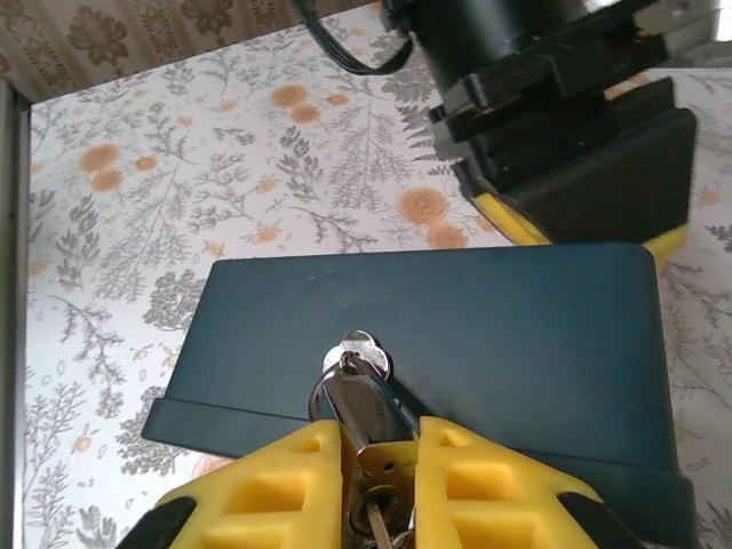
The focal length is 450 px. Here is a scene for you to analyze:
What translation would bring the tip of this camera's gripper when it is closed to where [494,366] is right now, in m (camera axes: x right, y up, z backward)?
(0.033, 0.011, -0.028)

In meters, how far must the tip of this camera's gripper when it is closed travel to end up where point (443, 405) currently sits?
0.033

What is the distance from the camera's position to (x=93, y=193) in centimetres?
41.6

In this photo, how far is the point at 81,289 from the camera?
352 millimetres

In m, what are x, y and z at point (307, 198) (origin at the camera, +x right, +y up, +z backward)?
(-0.054, 0.066, -0.389)

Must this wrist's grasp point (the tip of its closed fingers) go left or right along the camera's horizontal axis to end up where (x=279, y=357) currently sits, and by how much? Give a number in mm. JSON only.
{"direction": "left", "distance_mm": 31}

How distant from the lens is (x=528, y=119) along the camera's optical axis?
0.455 feet

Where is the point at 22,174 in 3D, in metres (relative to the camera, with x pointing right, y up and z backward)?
(-0.348, 0.100, -0.442)

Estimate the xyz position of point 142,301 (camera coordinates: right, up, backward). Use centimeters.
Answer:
(-17.4, -2.1, -34.0)

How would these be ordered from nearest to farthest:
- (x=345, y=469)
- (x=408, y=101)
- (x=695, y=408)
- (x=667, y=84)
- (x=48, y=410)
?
(x=345, y=469) < (x=667, y=84) < (x=695, y=408) < (x=48, y=410) < (x=408, y=101)

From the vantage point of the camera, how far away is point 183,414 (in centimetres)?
15.4

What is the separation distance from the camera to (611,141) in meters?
0.138

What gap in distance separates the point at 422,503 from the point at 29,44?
0.696 metres

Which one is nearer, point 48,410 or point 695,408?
point 695,408

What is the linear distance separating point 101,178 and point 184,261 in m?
0.153

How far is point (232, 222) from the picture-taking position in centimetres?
38.0

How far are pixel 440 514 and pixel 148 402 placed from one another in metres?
0.287

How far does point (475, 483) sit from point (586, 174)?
10.4 cm

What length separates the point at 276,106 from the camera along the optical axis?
471mm

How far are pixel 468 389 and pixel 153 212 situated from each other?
1.184ft

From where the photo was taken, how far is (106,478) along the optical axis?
0.267 m

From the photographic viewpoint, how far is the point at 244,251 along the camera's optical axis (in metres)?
0.361

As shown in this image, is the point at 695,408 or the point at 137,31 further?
the point at 137,31

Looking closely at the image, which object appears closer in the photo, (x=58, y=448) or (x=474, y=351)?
(x=474, y=351)

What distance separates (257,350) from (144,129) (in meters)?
0.412

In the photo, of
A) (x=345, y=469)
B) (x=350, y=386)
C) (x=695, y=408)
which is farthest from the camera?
(x=695, y=408)

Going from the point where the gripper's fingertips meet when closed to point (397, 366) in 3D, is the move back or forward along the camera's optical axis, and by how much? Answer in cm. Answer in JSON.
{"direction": "forward", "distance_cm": 3.8}
